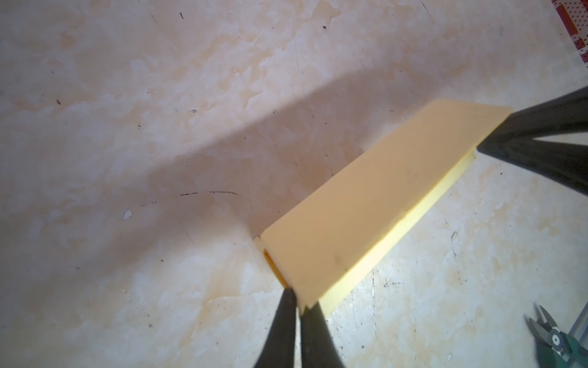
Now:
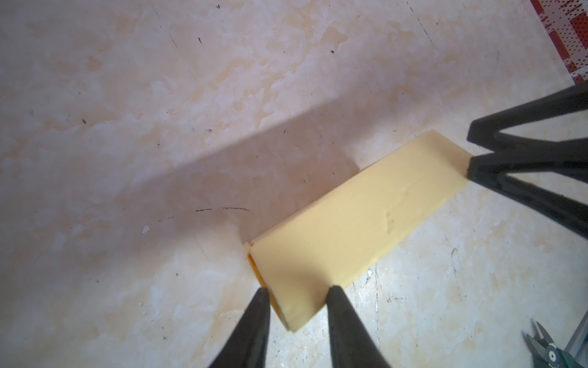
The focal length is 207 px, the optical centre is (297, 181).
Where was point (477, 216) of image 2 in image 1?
[478, 199]
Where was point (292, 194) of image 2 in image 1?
[283, 177]
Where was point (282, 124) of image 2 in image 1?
[272, 103]
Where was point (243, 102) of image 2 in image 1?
[229, 81]
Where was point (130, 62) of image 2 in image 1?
[106, 39]
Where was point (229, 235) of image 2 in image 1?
[217, 220]
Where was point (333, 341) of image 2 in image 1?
on the gripper
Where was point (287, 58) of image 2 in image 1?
[276, 34]
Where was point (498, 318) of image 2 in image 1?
[499, 302]
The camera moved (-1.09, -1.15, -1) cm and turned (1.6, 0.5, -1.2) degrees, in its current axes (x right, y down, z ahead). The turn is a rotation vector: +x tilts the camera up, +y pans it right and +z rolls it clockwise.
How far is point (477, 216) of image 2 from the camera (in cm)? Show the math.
Match in image 1: (478, 199)
Lens distortion: small
With the camera's turn undone = (478, 199) rotated by (-1.6, -0.5, 1.2) degrees = (475, 208)
Disparity in y = 208 - 216 = -8 px, too small to triangulate
Depth by eye ≈ 28.8 cm
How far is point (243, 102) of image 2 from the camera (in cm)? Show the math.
Match in image 1: (229, 81)
Lens distortion: small, but non-square pixels can throw off triangulation
Depth by eye ≈ 22.3 cm
